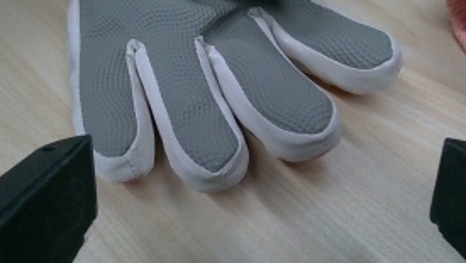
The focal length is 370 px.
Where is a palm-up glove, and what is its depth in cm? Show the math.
Pixel: (194, 22)
Endpoints: (70, 55), (400, 55)
Span in pixels = 400 − 70 = 330 px
Actual span ≈ 12.9 cm
Distance from the camera = focal length × actual span / span in pixels = 370 × 12.9 / 330 = 14.5 cm
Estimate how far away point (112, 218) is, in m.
0.13
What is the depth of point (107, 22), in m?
0.15
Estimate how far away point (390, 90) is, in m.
0.16
